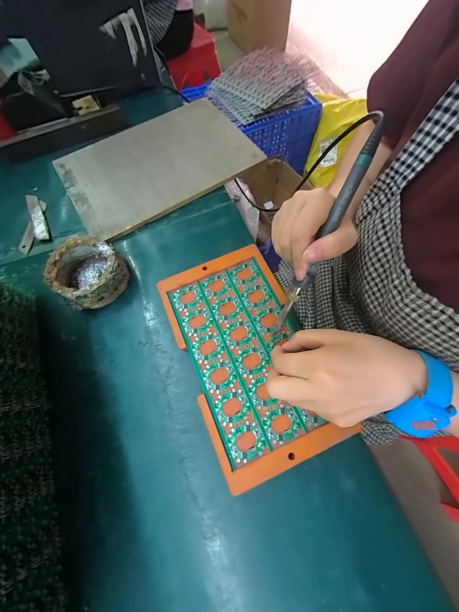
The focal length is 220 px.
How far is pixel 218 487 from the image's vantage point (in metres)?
0.22

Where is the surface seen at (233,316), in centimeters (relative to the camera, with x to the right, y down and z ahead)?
(0.4, 1.2, 26.8)

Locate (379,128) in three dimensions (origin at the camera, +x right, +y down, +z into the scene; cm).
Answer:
(11.9, -14.2, 17.7)

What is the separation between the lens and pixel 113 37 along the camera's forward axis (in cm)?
36.5

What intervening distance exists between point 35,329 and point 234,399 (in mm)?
249

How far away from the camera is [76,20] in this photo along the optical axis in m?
0.34

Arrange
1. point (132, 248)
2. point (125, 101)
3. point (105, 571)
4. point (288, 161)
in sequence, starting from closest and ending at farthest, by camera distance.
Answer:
point (105, 571)
point (132, 248)
point (125, 101)
point (288, 161)

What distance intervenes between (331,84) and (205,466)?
2614 millimetres

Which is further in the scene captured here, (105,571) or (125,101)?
(125,101)

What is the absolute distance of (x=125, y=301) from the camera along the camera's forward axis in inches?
11.49

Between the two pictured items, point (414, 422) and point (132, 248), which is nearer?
point (414, 422)

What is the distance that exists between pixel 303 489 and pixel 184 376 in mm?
163

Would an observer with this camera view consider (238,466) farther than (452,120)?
Yes

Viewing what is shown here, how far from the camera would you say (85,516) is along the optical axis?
0.21m

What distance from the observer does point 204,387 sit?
24.1 cm

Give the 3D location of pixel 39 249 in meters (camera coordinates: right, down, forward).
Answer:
(-0.274, -0.082, 0.320)

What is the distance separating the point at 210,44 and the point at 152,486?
156.8 centimetres

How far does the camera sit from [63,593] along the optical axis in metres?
0.19

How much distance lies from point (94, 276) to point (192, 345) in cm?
16.0

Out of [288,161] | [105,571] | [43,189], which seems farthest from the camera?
[288,161]

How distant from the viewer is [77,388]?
25.6cm

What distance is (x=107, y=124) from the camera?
1.280ft

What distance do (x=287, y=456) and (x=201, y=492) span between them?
0.09 m
